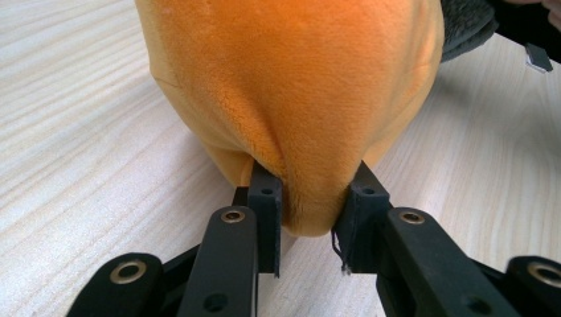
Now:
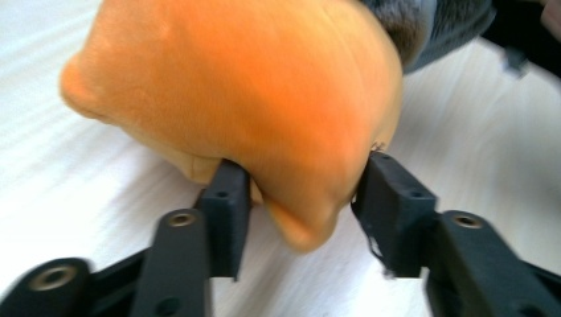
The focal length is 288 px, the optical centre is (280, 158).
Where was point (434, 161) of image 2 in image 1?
[473, 152]
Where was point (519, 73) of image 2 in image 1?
[545, 66]
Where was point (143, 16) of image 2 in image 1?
out of view
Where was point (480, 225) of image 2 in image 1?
on the gripper
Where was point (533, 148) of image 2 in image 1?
out of view
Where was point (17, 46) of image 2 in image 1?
[45, 37]
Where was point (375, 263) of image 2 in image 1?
hidden
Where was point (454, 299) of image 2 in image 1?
on the gripper
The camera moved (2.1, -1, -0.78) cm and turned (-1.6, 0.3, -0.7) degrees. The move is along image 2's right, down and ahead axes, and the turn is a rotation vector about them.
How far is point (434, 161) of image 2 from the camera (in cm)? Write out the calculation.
In image 1: (473, 152)
Lens distortion: small
Corrected for the turn = (473, 152) rotated by (1.6, -0.3, 0.7) degrees = (471, 146)
Shift in x = 471 - 434 = 37 px
Pixels from centre = 471 - 280 = 191 px
Depth = (focal length · move right - pixels from centre · move ahead) / shift = (288 · 2.1 - 191 · (-0.78)) / 37 = (604.8 - (-148.98)) / 37 = 753.78 / 37 = 20.4 cm
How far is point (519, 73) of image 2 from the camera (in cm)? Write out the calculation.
In image 1: (545, 66)
Lens distortion: small
Corrected for the turn = (545, 66) rotated by (1.6, -0.3, 0.7) degrees = (546, 61)
Shift in x = 546 - 519 = 27 px
Pixels from centre = 546 - 280 = 266 px
Depth = (focal length · move right - pixels from centre · move ahead) / shift = (288 · 2.1 - 266 · (-0.78)) / 27 = (604.8 - (-207.48)) / 27 = 812.28 / 27 = 30.1 cm
